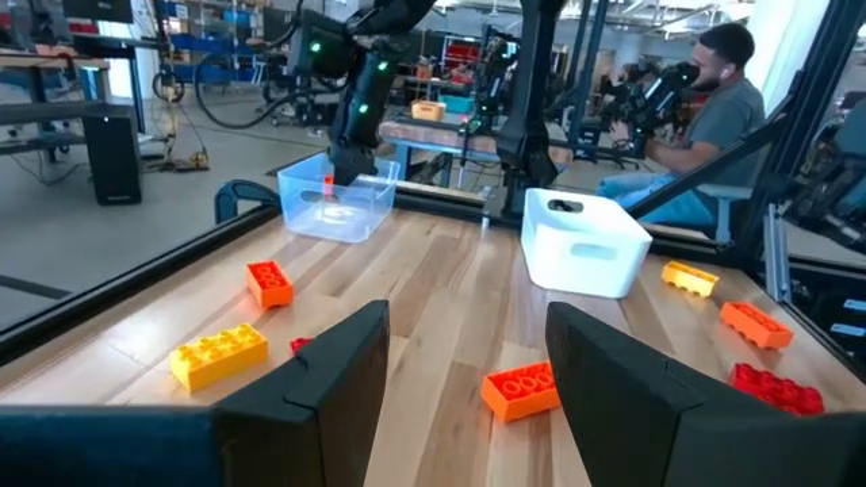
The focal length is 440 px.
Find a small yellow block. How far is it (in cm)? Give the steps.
Position in the image: (226, 352)
Opposite edges: (211, 337), (228, 376)
Size in pixels = sqrt((228 - 211)^2 + (376 - 337)^2) = 43 px
Actual size: about 3.5 cm
Depth = focal length * actual size / size in pixels = 440 * 3.5 / 43 = 35.8 cm
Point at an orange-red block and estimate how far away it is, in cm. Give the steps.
Position in the image: (518, 391)
Opposite edges: (513, 369), (525, 416)
Size in pixels = sqrt((525 - 513)^2 + (416 - 369)^2) = 49 px
Actual size: about 3.8 cm
Depth = focal length * actual size / size in pixels = 440 * 3.8 / 49 = 34.1 cm
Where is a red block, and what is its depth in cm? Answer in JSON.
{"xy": [799, 399], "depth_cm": 37.9}
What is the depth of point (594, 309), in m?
0.523
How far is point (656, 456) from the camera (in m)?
0.065
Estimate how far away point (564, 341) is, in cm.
9.5
